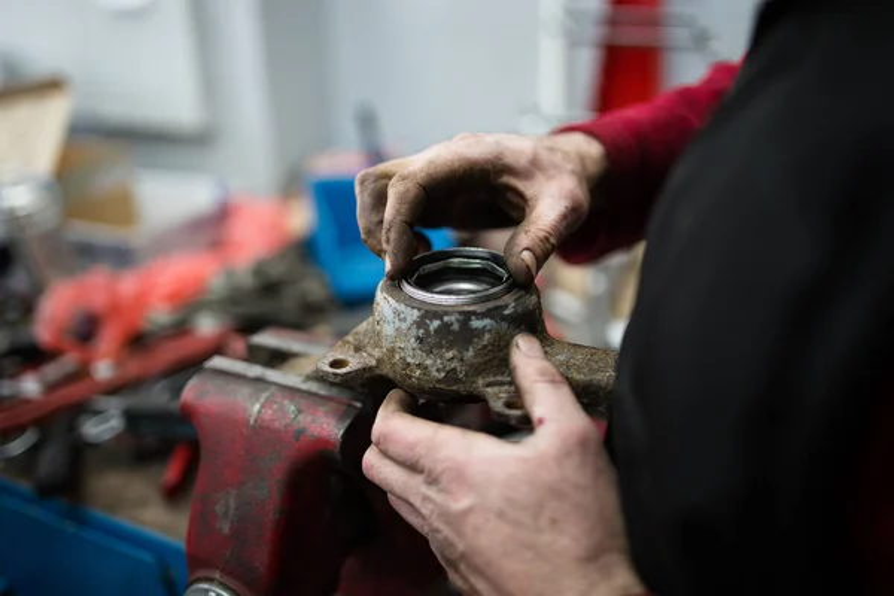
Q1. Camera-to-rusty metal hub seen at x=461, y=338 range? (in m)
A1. ~0.712m

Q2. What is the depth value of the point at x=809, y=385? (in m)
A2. ~0.549m

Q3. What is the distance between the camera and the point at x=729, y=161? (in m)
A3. ~0.578m

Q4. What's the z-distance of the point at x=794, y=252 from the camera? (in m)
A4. ~0.552m

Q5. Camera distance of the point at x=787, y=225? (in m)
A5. ~0.555m

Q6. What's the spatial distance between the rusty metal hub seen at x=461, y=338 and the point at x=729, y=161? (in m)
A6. ~0.222m

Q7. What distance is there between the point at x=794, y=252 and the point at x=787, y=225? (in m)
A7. ~0.015m

